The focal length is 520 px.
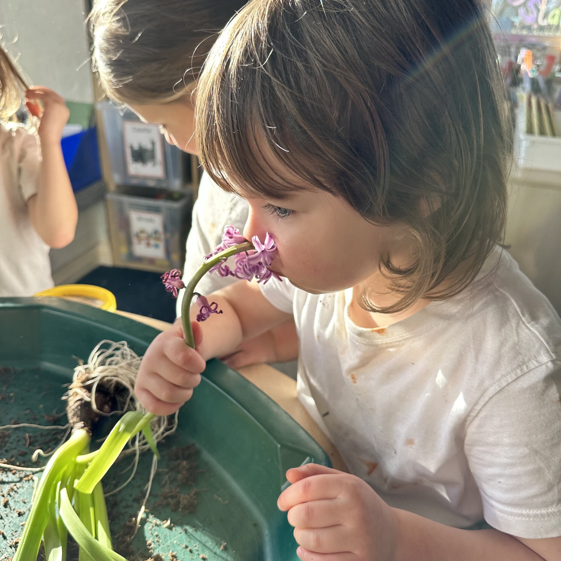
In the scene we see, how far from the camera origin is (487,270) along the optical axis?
1.60 feet

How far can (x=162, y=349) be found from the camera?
556 mm

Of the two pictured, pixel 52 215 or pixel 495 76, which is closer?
pixel 495 76

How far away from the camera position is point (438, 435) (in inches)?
20.4

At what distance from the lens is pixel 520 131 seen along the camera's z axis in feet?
3.16

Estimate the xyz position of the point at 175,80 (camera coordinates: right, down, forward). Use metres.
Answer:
(-0.14, -0.26, 0.68)

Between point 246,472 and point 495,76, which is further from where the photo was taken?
point 246,472

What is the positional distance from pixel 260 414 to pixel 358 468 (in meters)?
0.17

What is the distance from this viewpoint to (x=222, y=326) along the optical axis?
26.2 inches

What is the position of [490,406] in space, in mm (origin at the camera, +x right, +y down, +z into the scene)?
(183, 110, 458)

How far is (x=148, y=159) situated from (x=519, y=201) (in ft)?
3.99

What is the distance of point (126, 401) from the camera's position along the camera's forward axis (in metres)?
0.59

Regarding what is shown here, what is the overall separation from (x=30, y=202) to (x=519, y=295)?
925 millimetres

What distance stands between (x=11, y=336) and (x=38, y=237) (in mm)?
487

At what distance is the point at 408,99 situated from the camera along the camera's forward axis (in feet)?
1.15

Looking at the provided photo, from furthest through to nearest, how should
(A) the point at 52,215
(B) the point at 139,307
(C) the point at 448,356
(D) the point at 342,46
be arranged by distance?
1. (B) the point at 139,307
2. (A) the point at 52,215
3. (C) the point at 448,356
4. (D) the point at 342,46

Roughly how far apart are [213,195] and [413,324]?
447 mm

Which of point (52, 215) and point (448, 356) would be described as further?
point (52, 215)

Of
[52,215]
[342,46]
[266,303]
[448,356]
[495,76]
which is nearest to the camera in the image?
[342,46]

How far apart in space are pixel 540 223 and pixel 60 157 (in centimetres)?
107

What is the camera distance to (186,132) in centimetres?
71

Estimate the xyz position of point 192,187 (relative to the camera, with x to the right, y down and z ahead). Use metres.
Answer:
(-0.32, -0.34, 1.89)

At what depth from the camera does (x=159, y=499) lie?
49 centimetres
